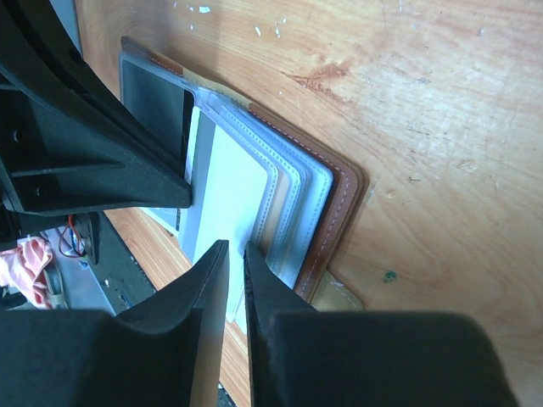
1. Find how much deeper the surface at [173, 270] is than the surface at [198, 253] in this image. Tell me briefly.
Roughly 6.6 centimeters.
2. camera to the surface at [399, 61] distance pls
Tell me briefly.
Around 9.9 centimeters.
3. Camera-to-surface at [30, 212] range? Tell me briefly.
16.6 centimeters or so.
